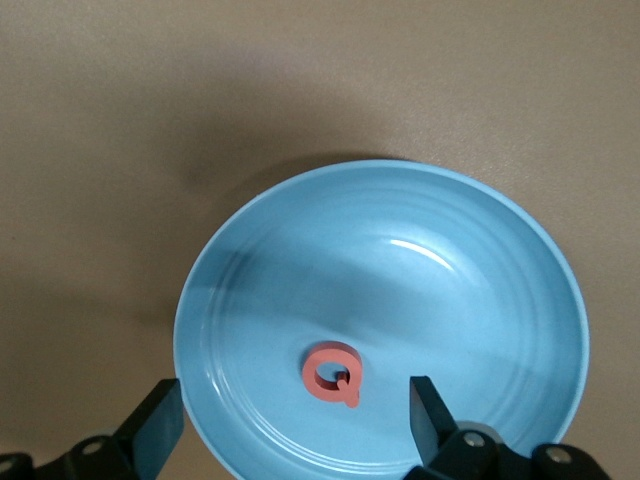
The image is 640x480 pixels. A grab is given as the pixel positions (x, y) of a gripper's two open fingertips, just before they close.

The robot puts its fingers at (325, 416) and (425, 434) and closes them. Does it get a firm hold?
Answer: No

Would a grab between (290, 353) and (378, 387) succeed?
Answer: Yes

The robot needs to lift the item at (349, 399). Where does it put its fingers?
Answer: [[284, 369], [382, 373]]

